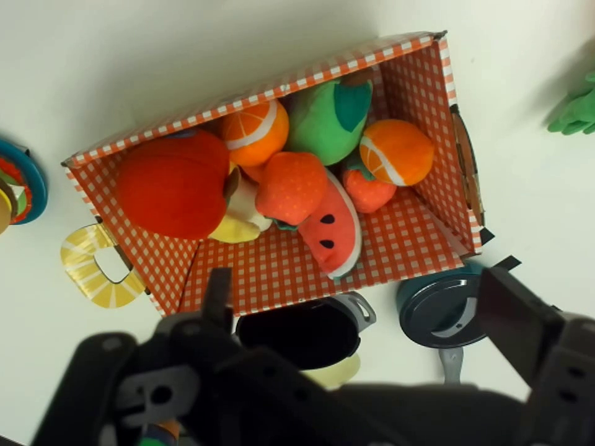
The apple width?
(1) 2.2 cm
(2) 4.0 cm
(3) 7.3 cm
(3) 7.3 cm
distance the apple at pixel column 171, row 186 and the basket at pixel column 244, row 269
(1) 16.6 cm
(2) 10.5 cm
(1) 16.6 cm
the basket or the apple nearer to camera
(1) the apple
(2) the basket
(1) the apple
